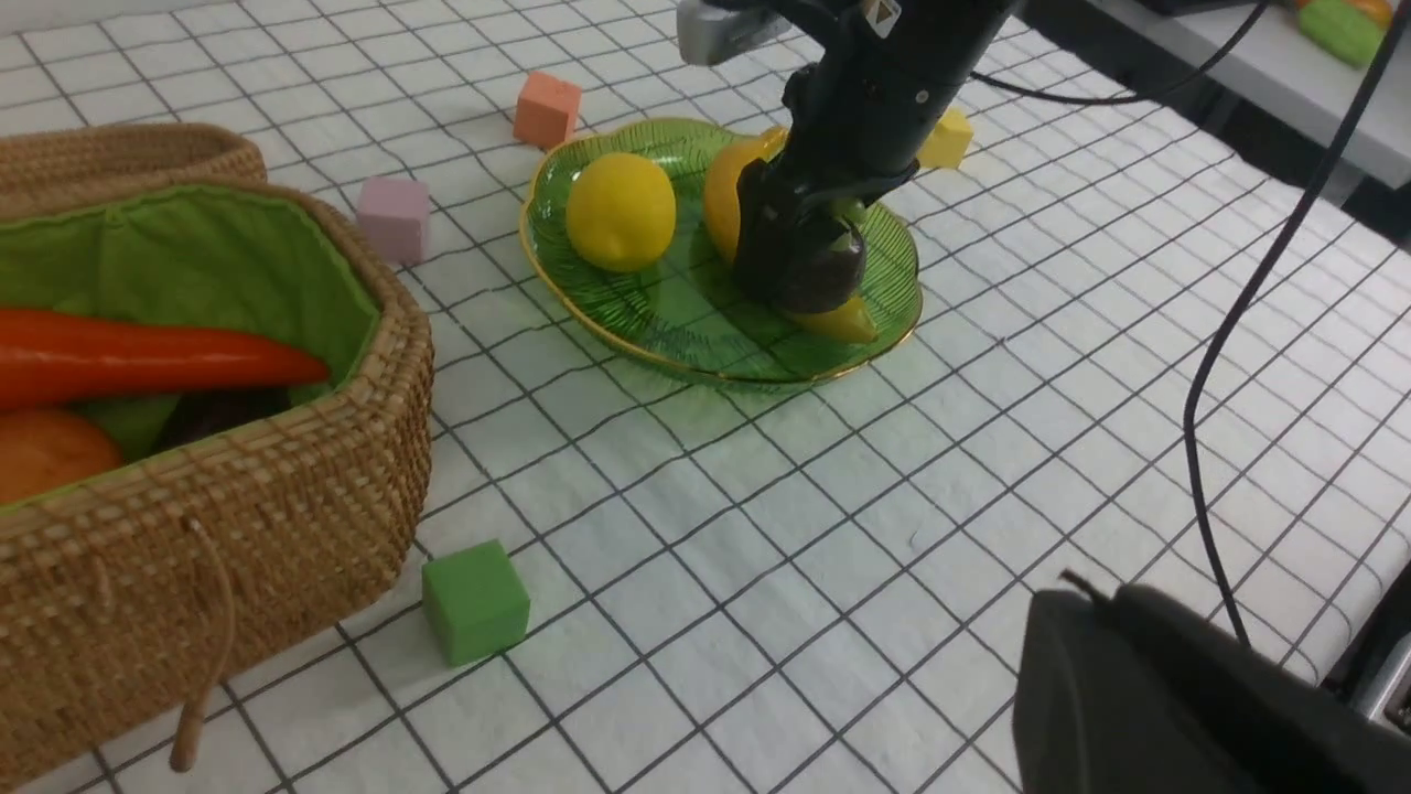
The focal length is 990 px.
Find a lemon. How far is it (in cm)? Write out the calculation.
Position in the image: (620, 194)
Edge pixels: (620, 152), (620, 271)
Apparent span = 271 − 152 = 119 px
Actual span ≈ 7.4 cm
Depth = focal length × actual span / apparent span = 990 × 7.4 / 119 = 61.6 cm
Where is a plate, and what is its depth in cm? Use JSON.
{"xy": [668, 312], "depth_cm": 60.6}
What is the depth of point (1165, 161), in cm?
93.4
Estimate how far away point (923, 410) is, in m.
0.625
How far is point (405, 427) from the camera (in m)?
0.377
